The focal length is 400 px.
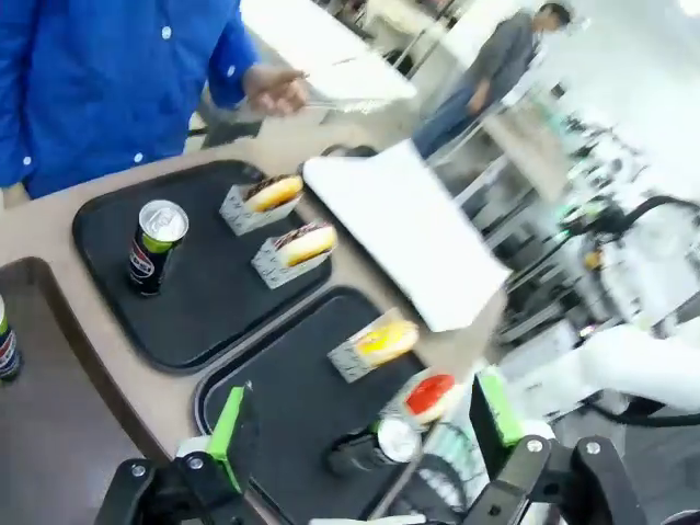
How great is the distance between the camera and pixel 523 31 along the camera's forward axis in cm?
190.5

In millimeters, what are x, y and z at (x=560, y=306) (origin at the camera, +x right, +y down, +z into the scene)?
(1346, 277, 2290)

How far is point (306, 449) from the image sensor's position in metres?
0.437

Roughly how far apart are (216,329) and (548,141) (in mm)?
2937

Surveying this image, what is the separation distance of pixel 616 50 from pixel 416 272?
359.5 cm

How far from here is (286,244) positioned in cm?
50.1

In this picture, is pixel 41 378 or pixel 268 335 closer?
pixel 41 378

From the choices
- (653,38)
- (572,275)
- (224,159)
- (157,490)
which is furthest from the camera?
(653,38)

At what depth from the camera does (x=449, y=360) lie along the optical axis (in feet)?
2.202

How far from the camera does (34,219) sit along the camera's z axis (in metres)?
0.386

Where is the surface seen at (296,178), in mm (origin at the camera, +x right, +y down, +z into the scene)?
(-76, -120, 553)

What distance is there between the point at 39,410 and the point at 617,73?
4128mm

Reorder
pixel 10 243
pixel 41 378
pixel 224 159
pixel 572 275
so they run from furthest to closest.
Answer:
pixel 572 275 → pixel 224 159 → pixel 10 243 → pixel 41 378

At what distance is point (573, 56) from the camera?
2.922 metres

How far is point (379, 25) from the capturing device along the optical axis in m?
3.338

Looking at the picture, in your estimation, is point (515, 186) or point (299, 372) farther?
point (515, 186)

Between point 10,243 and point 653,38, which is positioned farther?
point 653,38

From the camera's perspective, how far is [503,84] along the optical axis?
7.021ft

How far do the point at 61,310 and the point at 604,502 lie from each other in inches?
18.43

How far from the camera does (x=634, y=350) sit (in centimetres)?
63.5

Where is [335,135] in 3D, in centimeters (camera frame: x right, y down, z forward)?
(-3.2, -28.4, 85.9)

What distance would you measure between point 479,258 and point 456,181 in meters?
1.946

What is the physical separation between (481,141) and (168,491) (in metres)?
2.757
